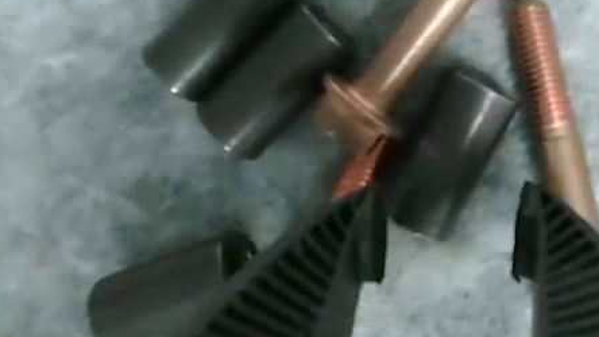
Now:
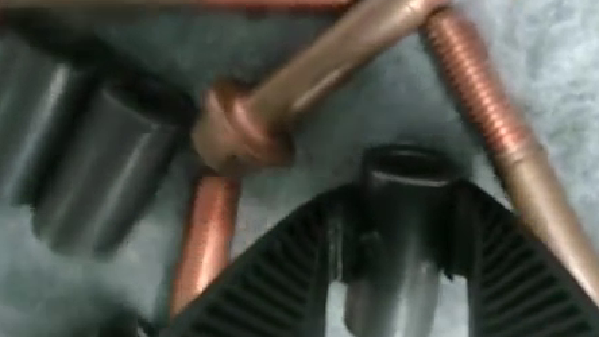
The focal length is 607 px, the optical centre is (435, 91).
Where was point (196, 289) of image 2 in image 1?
hidden
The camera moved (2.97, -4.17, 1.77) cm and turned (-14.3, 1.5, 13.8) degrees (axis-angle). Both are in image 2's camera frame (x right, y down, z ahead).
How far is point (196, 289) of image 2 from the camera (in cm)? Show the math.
Same point in image 1: hidden, so can't triangulate
Depth ≈ 12.3 cm
